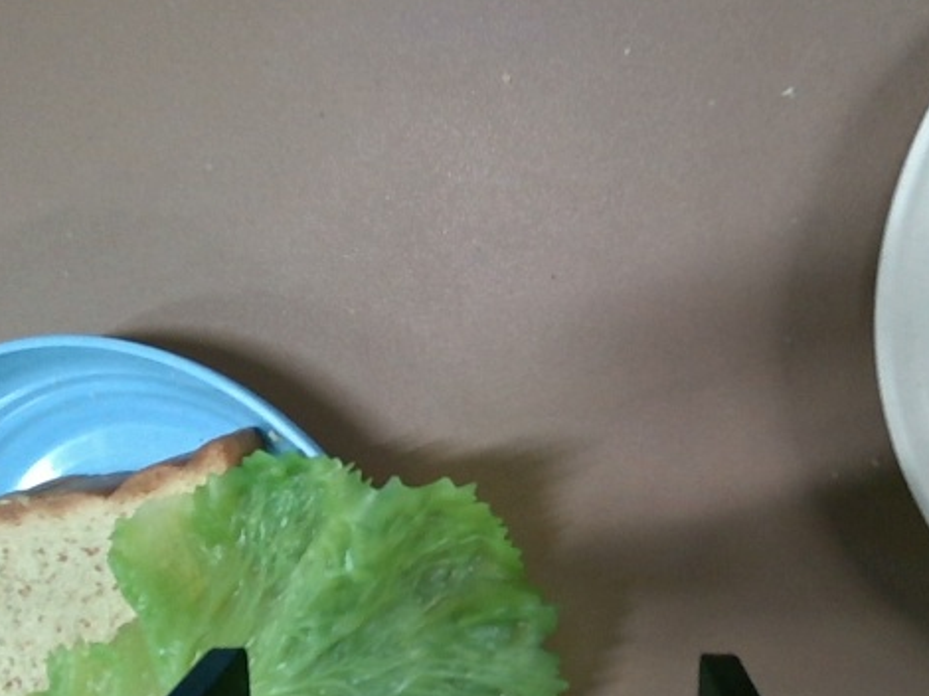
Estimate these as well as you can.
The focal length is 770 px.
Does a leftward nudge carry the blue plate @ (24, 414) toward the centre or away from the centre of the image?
away from the centre
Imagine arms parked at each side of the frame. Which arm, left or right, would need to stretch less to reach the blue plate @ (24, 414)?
left
